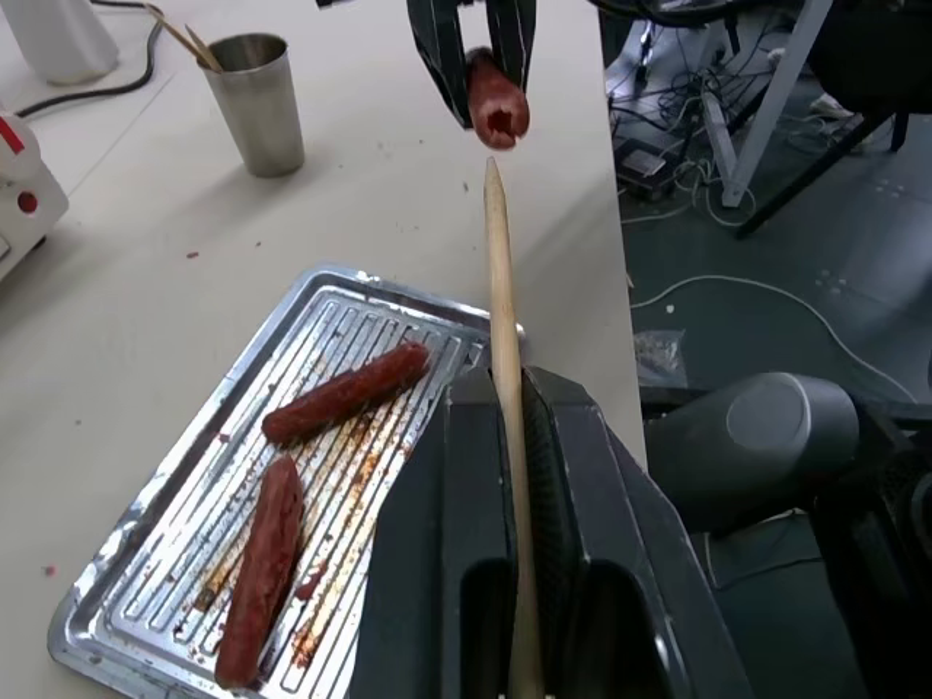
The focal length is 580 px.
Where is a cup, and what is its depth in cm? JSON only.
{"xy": [252, 101], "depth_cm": 38.8}
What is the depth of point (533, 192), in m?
0.42
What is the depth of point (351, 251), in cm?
38.9
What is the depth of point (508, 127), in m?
0.19
